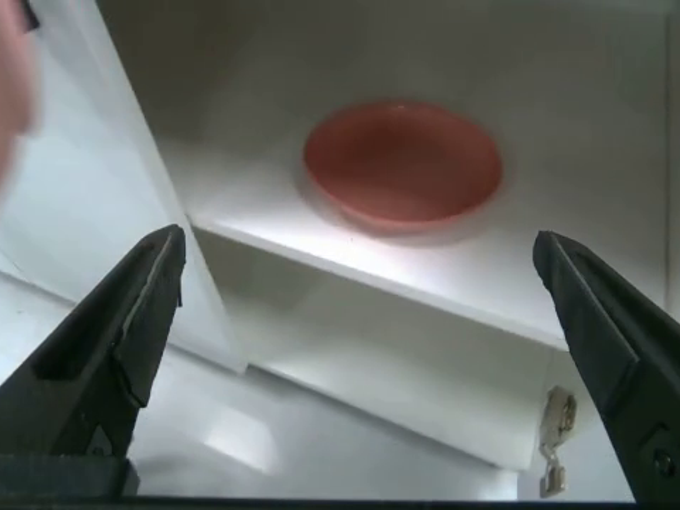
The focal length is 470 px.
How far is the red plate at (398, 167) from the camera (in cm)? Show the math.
Actual size ~ 16.2 cm
Edges: (306, 167), (502, 167)
Size in pixels = 502 - 306 = 196 px
Distance = focal length * actual size / size in pixels = 470 * 16.2 / 196 = 38.8 cm
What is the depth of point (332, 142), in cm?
42.5
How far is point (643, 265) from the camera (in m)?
0.36
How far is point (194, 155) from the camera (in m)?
0.44
